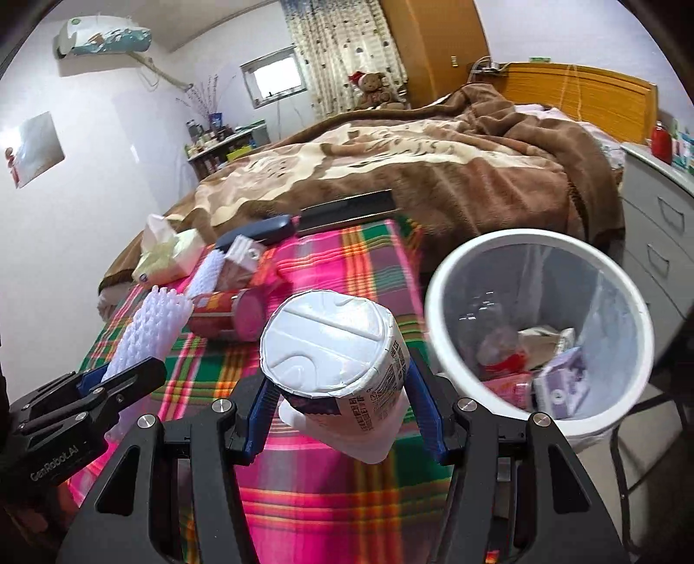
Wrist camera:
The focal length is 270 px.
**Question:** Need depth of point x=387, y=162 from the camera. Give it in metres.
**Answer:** The camera is 0.634 metres from point x=387, y=162.

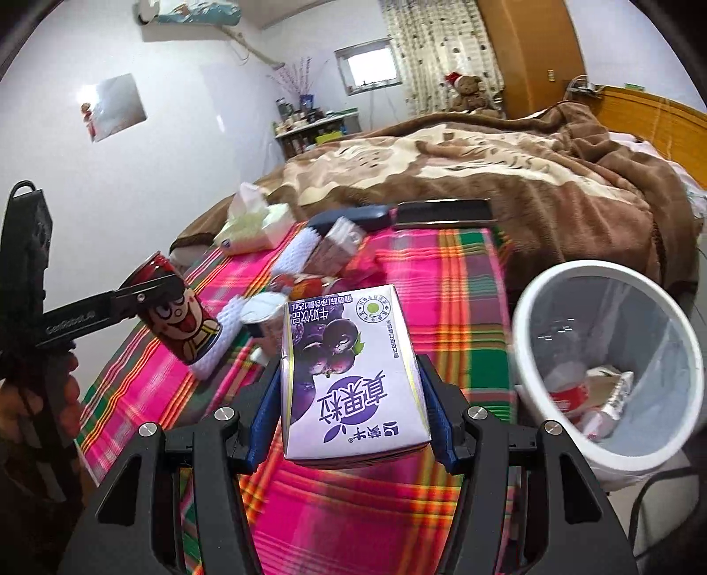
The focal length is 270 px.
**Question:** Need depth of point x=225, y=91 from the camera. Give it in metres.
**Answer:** The camera is 1.557 metres from point x=225, y=91.

